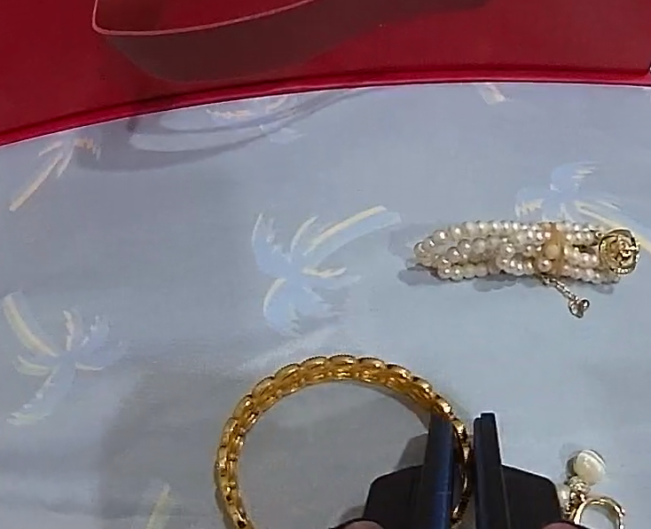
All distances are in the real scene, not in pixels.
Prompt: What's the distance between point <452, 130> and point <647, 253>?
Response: ~83mm

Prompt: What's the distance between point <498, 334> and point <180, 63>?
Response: ~130mm

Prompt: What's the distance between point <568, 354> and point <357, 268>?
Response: ~65mm

